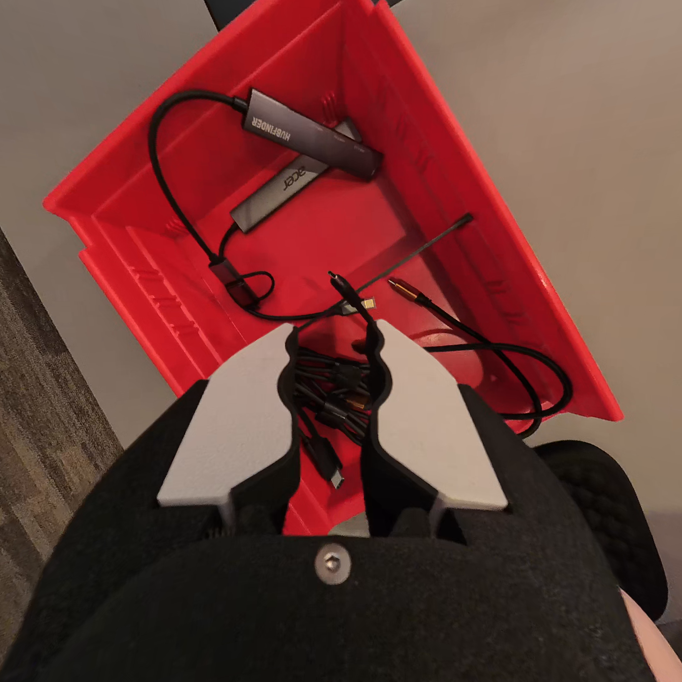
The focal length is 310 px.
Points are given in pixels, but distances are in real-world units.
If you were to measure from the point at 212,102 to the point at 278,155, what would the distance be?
0.079 m

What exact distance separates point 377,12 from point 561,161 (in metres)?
0.178

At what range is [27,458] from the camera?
1.218 metres

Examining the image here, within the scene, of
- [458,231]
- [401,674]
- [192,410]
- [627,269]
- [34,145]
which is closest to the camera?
[401,674]

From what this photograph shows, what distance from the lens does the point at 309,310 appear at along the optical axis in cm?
27.6

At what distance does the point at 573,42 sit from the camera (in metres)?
0.233

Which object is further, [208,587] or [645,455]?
[645,455]

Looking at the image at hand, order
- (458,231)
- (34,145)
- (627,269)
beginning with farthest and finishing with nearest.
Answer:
(34,145) → (627,269) → (458,231)

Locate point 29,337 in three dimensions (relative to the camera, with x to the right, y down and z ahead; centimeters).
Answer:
(-117.2, -1.0, 114.2)

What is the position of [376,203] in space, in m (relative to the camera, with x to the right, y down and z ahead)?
(0.029, -0.113, 0.258)

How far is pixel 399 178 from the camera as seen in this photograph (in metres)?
0.239

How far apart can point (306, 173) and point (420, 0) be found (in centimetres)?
15.0

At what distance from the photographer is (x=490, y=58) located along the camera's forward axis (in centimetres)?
23.9

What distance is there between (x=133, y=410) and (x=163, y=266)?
0.163 m

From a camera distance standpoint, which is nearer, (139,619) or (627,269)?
(139,619)

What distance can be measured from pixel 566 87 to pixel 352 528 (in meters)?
0.413

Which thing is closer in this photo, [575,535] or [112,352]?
[575,535]

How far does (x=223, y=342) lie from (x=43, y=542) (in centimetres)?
176.0

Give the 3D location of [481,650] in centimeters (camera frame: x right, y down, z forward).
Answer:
(1.9, 4.1, 4.1)

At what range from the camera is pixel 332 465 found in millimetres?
269

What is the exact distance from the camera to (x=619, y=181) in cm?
24.1

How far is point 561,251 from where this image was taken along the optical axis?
0.827 feet

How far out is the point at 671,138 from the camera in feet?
0.769
